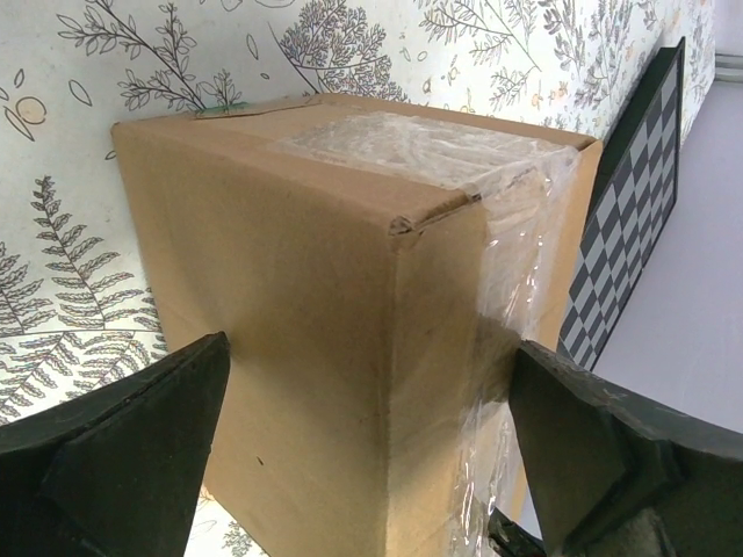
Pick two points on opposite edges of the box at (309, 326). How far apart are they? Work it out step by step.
True size ≈ 13.8 cm
Opposite edges: (163, 326), (560, 326)
Apparent size = 560 − 163 = 397 px
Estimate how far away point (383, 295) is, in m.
0.090
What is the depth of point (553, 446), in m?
0.110
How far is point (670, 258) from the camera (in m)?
0.717
